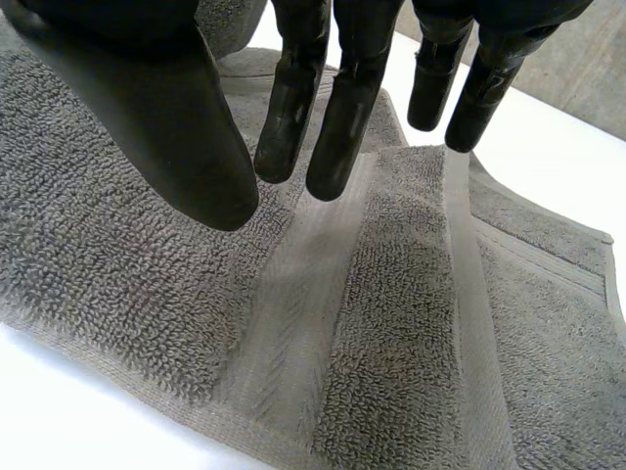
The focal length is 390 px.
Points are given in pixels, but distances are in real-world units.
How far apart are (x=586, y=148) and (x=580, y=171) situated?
3.27 inches

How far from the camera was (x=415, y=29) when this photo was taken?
788mm

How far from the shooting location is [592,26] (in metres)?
0.56

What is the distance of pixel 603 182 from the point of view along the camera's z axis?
0.44 meters

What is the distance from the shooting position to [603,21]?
550mm

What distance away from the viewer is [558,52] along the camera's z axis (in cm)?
60.2

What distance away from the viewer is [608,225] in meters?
0.38

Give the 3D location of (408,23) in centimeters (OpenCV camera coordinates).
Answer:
(20.7, -43.5, 80.2)

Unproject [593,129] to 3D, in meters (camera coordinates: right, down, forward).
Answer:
(0.425, -0.153, 0.572)

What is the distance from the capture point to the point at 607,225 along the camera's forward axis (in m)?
0.38

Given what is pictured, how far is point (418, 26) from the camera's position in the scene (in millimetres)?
781

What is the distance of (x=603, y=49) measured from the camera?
1.828ft

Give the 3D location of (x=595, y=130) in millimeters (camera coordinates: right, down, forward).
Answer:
(427, -151, 570)
